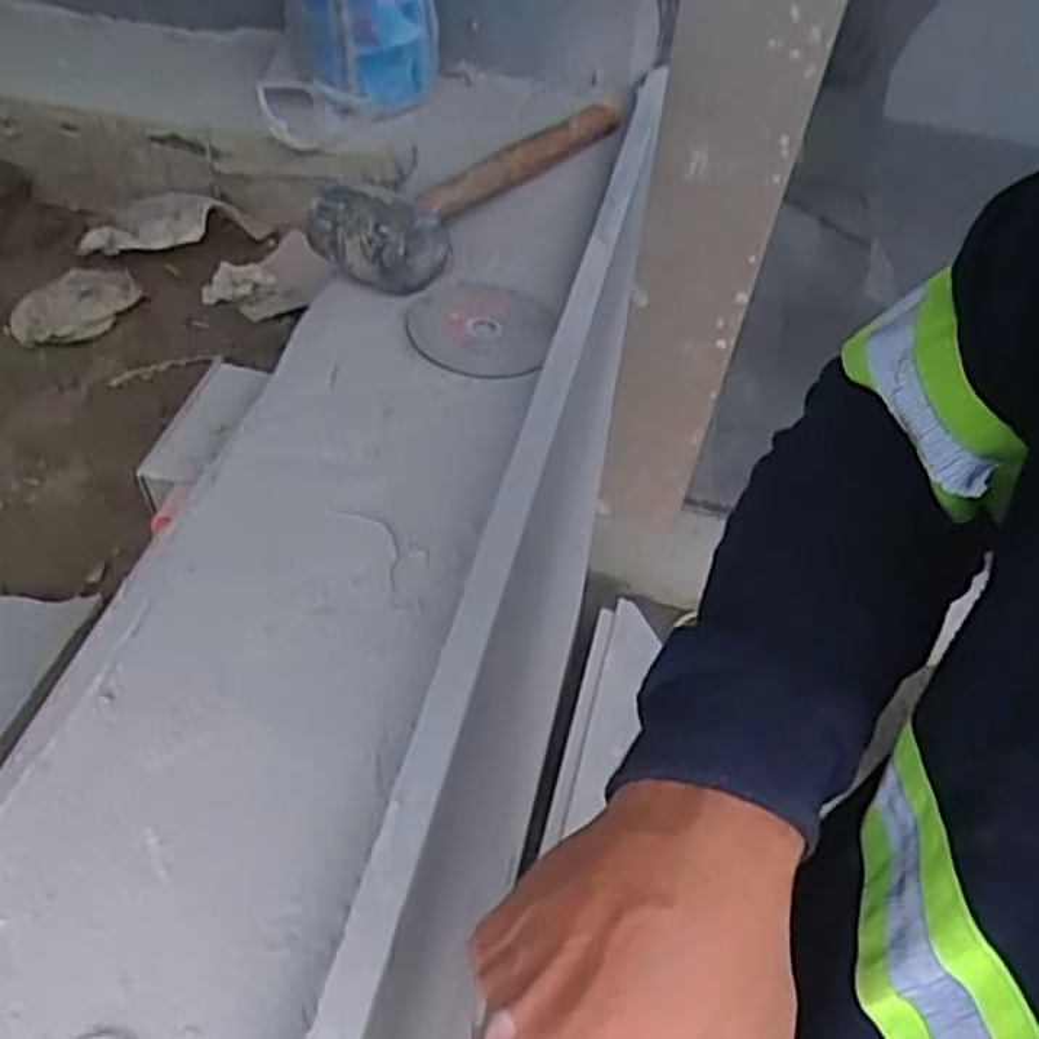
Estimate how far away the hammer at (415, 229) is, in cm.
74.7
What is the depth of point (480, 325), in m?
0.65
